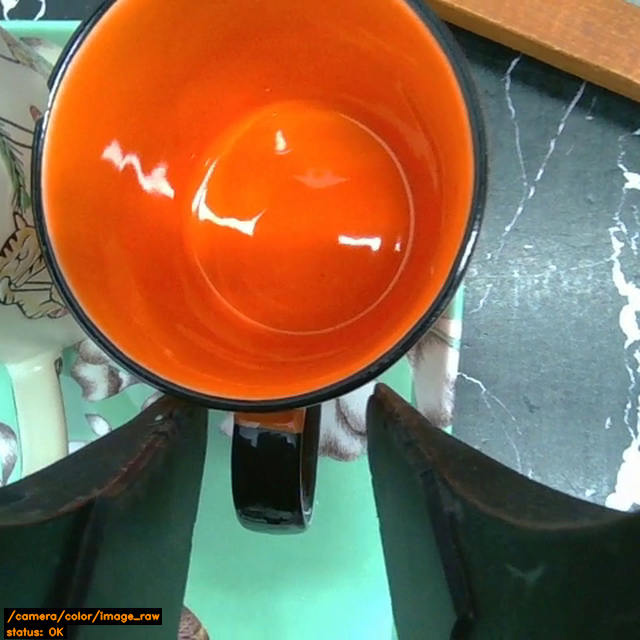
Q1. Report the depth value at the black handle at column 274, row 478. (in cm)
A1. 12.3

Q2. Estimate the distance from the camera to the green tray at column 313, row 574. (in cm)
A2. 19.7

